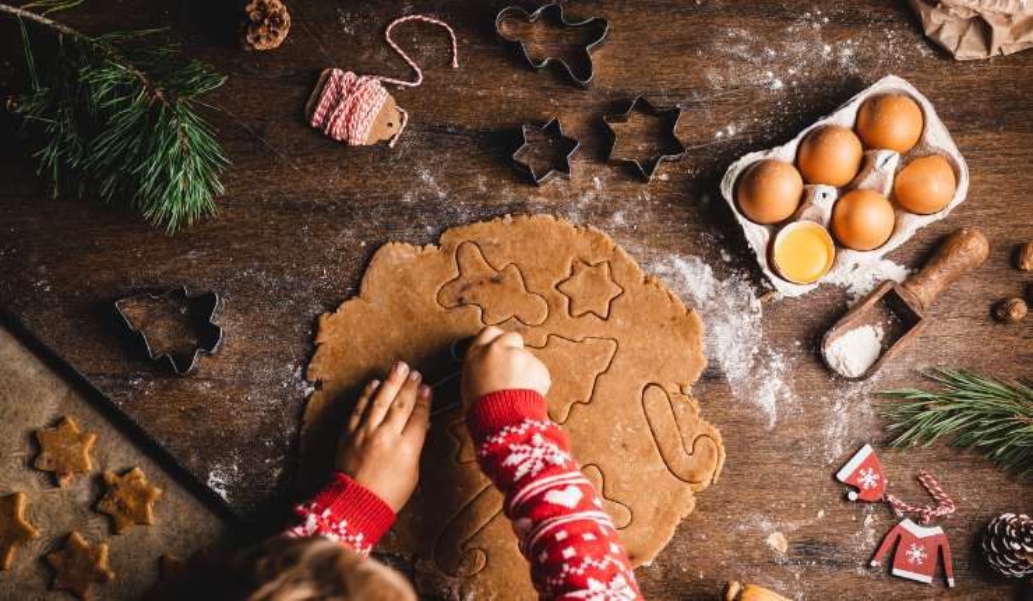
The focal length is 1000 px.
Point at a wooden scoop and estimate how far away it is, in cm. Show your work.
Position in the image: (909, 298)
Opposite edges: (828, 365), (983, 235)
Size in pixels = sqrt((983 - 828)**2 + (365 - 235)**2) = 202 px
Actual size ~ 13.4 cm
Distance = focal length * actual size / size in pixels = 1000 * 13.4 / 202 = 66.3 cm
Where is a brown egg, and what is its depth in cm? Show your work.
Position in the image: (769, 192)
Opposite edges: (740, 210), (799, 172)
Size in pixels = sqrt((799 - 740)**2 + (210 - 172)**2) = 70 px
Actual size ~ 4.4 cm
Distance = focal length * actual size / size in pixels = 1000 * 4.4 / 70 = 62.9 cm
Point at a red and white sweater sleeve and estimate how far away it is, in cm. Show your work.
Position in the image: (345, 515)
Opposite edges: (295, 512), (394, 517)
Size in pixels = sqrt((394 - 295)**2 + (517 - 512)**2) = 99 px
Actual size ~ 6.1 cm
Distance = focal length * actual size / size in pixels = 1000 * 6.1 / 99 = 61.6 cm
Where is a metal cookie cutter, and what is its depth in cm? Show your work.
Position in the image: (189, 310)
Opposite edges: (115, 306), (221, 340)
Size in pixels = sqrt((221 - 115)**2 + (340 - 306)**2) = 111 px
Actual size ~ 7.3 cm
Distance = focal length * actual size / size in pixels = 1000 * 7.3 / 111 = 65.8 cm
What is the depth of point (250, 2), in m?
0.652
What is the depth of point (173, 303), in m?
0.652
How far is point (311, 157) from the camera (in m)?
0.662
